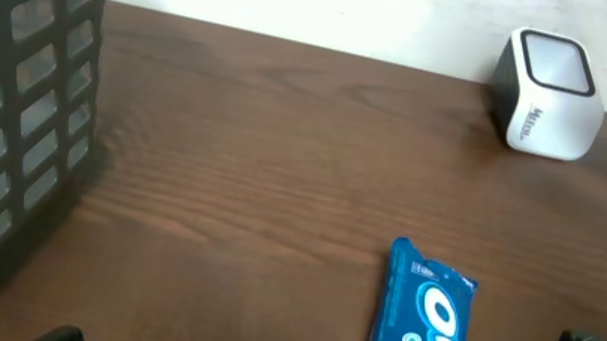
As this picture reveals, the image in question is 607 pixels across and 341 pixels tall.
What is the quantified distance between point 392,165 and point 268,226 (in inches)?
5.58

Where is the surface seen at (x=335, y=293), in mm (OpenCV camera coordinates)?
(20, 76, 296)

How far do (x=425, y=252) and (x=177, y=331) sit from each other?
177 mm

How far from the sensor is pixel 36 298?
0.838 feet

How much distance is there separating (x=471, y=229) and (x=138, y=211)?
24.4 cm

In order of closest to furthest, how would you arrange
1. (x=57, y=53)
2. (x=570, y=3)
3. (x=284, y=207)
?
1. (x=57, y=53)
2. (x=284, y=207)
3. (x=570, y=3)

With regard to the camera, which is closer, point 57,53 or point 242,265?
point 57,53

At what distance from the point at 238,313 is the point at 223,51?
338 millimetres

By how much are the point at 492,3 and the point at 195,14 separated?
348 mm

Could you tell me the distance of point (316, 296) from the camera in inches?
11.48

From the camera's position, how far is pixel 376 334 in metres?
0.252

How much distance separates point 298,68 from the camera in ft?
1.765

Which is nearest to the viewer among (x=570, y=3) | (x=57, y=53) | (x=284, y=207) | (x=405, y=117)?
(x=57, y=53)

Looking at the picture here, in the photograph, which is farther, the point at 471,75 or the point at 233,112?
the point at 471,75

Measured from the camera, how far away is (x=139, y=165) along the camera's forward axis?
358mm

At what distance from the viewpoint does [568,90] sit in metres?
0.462

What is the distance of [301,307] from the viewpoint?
283mm

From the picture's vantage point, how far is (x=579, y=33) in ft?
1.842

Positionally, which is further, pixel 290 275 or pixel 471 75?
pixel 471 75

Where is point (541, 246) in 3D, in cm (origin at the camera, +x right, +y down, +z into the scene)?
(18.6, 5.9, 37.1)

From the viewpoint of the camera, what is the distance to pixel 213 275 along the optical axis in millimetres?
290

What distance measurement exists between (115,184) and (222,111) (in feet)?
0.433

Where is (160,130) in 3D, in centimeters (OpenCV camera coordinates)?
(-11.5, -3.2, 39.7)
